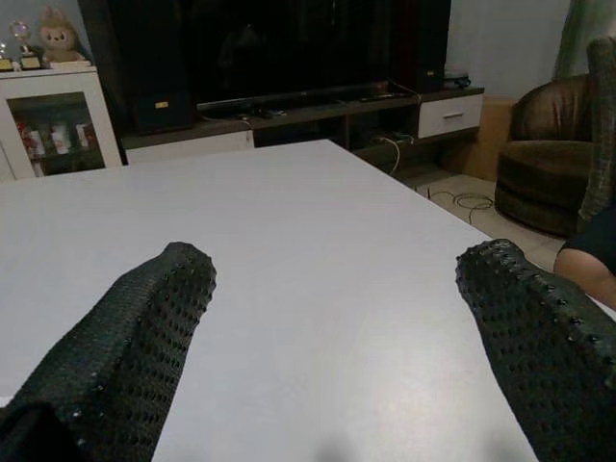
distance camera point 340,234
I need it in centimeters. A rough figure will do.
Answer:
37 cm
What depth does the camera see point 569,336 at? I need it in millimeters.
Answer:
65 mm
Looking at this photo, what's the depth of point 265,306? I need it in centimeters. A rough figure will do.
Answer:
28 cm
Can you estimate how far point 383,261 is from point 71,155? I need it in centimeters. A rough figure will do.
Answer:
136 cm
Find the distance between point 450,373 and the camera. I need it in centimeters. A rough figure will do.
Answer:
21 cm
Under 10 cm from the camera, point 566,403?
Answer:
yep
